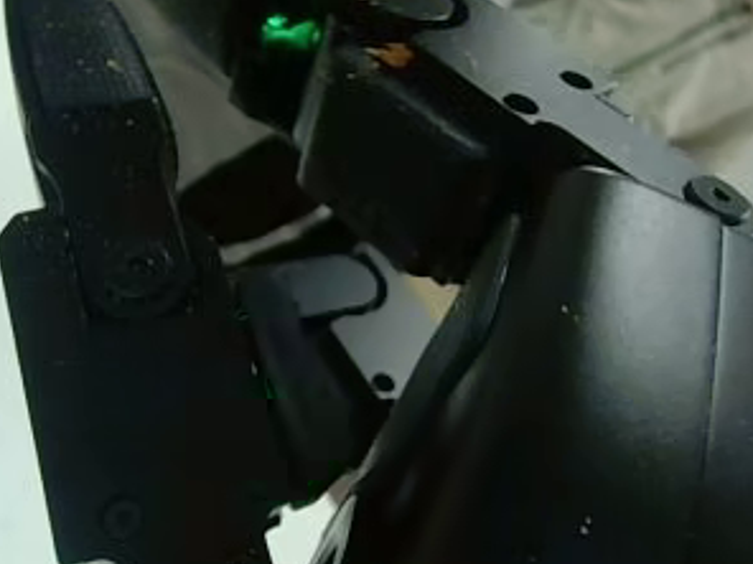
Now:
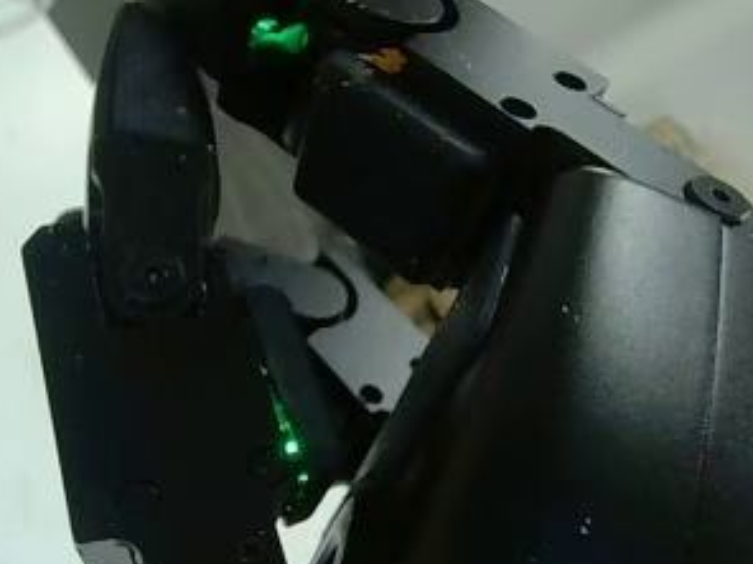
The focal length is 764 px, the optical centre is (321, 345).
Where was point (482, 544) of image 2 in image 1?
on the gripper
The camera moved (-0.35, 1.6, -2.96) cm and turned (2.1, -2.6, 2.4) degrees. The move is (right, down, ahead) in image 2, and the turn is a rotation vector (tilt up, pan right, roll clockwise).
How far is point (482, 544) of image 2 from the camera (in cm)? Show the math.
Same point in image 1: it moves with the camera, so can't triangulate
Depth ≈ 5.7 cm
